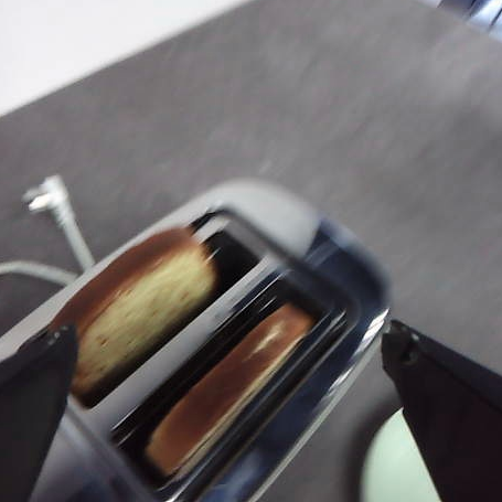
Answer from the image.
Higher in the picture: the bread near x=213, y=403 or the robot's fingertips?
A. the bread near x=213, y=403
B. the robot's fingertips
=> B. the robot's fingertips
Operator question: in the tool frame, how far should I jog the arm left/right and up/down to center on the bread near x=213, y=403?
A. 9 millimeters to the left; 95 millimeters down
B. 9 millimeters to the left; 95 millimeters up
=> A. 9 millimeters to the left; 95 millimeters down
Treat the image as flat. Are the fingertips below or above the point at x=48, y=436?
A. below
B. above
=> B. above
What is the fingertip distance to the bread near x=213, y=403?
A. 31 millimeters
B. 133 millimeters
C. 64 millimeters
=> B. 133 millimeters
